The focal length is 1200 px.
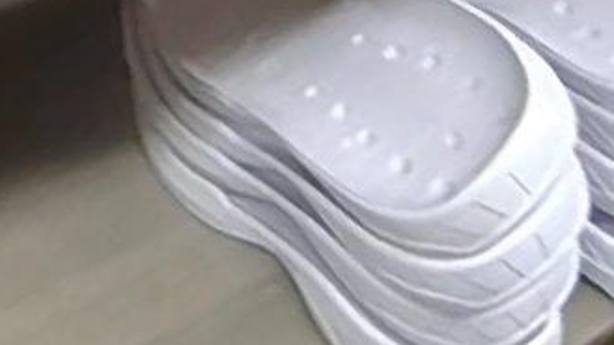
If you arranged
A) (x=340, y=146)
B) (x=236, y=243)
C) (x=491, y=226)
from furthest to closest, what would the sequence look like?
(x=236, y=243) → (x=340, y=146) → (x=491, y=226)

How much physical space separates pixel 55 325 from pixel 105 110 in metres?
0.12

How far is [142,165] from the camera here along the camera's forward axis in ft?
1.92

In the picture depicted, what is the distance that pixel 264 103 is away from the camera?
0.52 m

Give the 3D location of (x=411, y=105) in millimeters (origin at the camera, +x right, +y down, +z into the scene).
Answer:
(41, -26, 472)

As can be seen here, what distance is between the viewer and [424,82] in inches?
18.63

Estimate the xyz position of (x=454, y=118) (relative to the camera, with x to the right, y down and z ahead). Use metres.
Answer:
(0.056, -0.021, 0.455)

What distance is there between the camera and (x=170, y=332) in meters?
0.53

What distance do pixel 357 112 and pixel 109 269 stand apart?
0.14 meters

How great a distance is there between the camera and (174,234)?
55.7 cm

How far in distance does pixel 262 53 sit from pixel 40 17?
178 mm

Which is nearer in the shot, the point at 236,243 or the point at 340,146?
the point at 340,146

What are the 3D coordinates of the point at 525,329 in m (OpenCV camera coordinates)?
(0.086, 0.062, 0.474)

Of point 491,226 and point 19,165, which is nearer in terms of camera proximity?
point 491,226

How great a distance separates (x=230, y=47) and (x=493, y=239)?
179 mm

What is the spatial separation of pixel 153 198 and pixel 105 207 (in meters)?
0.02

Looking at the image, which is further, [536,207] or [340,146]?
[340,146]

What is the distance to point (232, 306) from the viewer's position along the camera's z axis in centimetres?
53.5

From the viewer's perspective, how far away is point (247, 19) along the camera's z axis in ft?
1.81

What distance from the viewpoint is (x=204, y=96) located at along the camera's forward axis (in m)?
0.54

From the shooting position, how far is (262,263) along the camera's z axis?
54.5 centimetres

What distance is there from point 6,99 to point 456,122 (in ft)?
0.87

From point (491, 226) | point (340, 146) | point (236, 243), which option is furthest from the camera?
point (236, 243)
